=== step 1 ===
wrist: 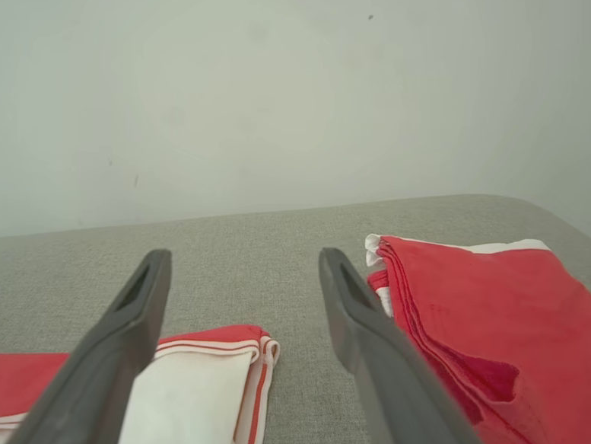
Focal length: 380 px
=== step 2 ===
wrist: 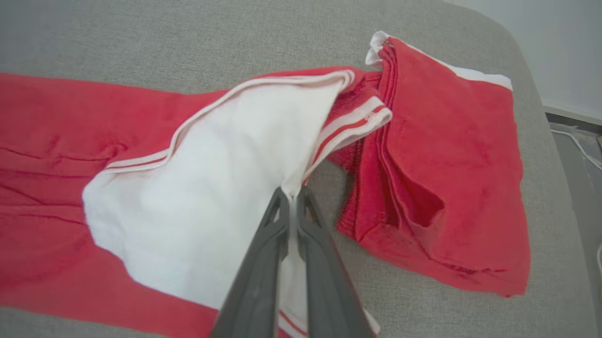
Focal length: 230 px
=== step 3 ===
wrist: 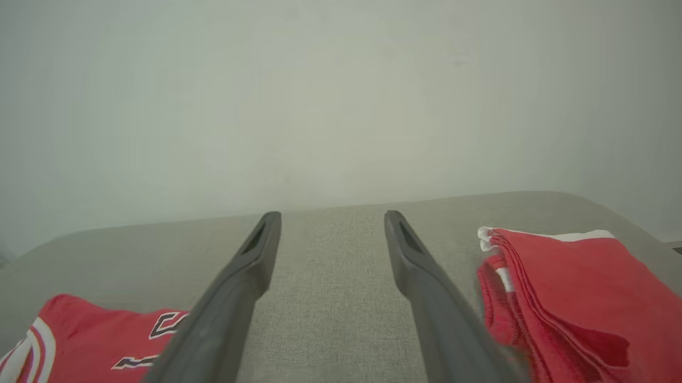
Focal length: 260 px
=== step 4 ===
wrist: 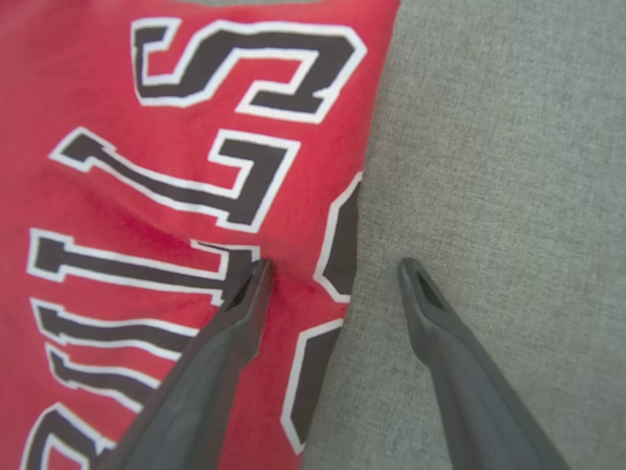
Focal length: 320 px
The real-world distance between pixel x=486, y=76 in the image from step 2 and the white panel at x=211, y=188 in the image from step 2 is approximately 23.7 cm.
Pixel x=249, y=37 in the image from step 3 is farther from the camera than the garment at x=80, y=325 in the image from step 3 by 25.9 cm.
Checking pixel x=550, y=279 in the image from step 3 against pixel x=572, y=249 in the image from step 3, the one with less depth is pixel x=550, y=279 in the image from step 3.
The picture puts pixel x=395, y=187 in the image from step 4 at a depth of 10.2 cm.
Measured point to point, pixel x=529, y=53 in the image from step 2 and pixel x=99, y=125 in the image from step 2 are 76.2 cm apart.
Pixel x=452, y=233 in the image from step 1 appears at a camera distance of 38.8 cm.
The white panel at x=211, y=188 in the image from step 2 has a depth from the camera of 12.8 cm.
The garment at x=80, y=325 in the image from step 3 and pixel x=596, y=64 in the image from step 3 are 82.4 cm apart.
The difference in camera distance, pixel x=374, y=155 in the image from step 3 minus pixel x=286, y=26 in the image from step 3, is 8.8 cm.
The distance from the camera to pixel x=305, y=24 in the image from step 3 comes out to 47.0 cm.
